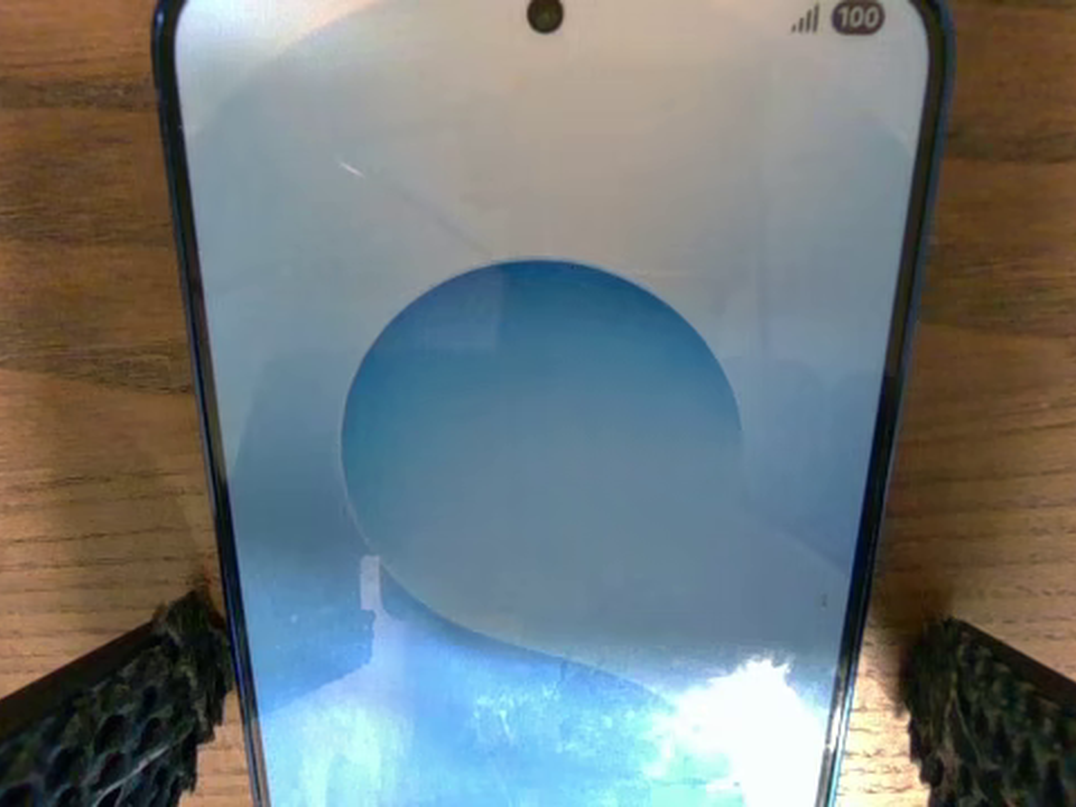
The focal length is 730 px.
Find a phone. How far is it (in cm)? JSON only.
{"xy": [550, 211], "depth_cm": 7.1}
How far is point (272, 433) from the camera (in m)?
0.078
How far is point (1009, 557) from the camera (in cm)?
9.1
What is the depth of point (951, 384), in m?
0.084
